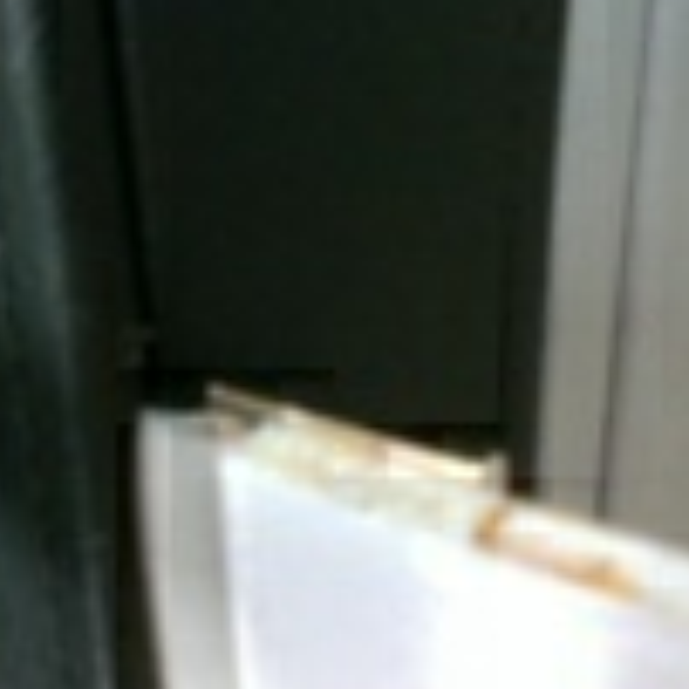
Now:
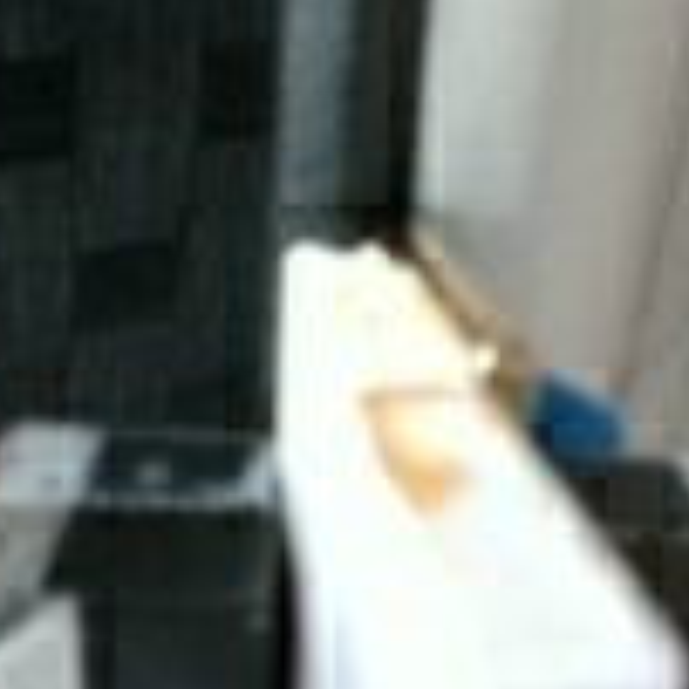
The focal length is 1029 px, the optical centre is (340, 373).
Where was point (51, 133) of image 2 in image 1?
out of view
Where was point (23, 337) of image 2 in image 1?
out of view
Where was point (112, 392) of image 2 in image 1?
out of view
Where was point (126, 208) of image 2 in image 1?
out of view
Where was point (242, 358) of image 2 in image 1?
out of view
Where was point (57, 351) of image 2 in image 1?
out of view
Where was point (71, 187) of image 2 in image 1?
out of view
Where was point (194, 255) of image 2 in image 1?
out of view
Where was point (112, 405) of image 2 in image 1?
out of view
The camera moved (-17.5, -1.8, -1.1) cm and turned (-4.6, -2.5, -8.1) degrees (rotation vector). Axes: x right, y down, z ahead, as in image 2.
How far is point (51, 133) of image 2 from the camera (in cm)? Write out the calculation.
Match in image 1: out of view, so can't triangulate
Depth ≈ 28.4 cm
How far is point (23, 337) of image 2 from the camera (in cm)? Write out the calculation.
Match in image 1: out of view, so can't triangulate
Depth ≈ 31.7 cm
